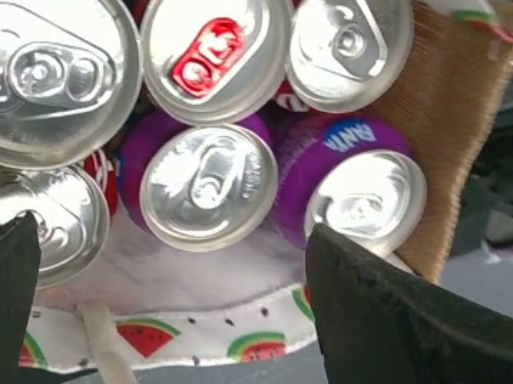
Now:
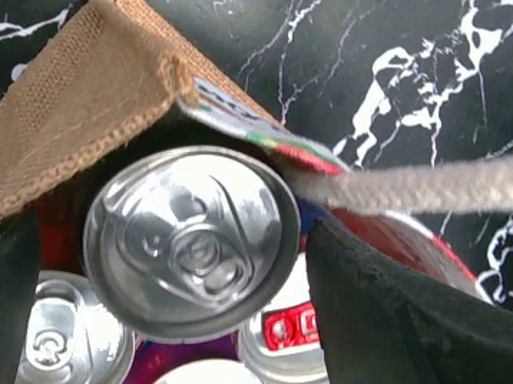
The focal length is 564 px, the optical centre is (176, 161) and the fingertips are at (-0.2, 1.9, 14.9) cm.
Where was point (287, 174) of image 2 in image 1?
out of view
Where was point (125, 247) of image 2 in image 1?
out of view
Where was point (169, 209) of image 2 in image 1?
out of view
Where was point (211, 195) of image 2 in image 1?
[13, 19]
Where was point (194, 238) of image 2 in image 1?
[25, 64]
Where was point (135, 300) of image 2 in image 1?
[31, 146]
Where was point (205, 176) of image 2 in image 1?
out of view
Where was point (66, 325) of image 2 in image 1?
[31, 205]
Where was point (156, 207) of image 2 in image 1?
out of view
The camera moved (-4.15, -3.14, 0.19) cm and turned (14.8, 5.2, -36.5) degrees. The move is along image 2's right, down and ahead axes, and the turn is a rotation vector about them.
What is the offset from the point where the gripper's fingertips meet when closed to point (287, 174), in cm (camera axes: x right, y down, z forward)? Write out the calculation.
Same point in image 1: out of view, so can't triangulate
Depth by eye ≈ 14.0 cm
Right of the camera = (x − centre x) × depth ÷ focal length = (287 − 176) × 14.0 ÷ 564 = 2.8 cm
Down from the camera = (y − centre y) × depth ÷ focal length = (174 − 161) × 14.0 ÷ 564 = 0.3 cm
From the fingertips = (right, down, depth) − fingertips = (2.8, 0.3, 14.0) − (-0.2, 1.9, 14.9) = (3.0, -1.6, -0.9) cm
Would the fingertips close on that exact spot? maybe
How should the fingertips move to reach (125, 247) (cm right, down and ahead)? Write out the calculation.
Same point in image 1: out of view, so can't triangulate
Depth by eye ≈ 13.4 cm
Right of the camera = (x − centre x) × depth ÷ focal length = (125 − 176) × 13.4 ÷ 564 = -1.2 cm
Down from the camera = (y − centre y) × depth ÷ focal length = (247 − 161) × 13.4 ÷ 564 = 2.0 cm
From the fingertips = (right, down, depth) − fingertips = (-1.2, 2.0, 13.4) − (-0.2, 1.9, 14.9) = (-1.0, 0.1, -1.5) cm
Would the fingertips close on that exact spot? maybe
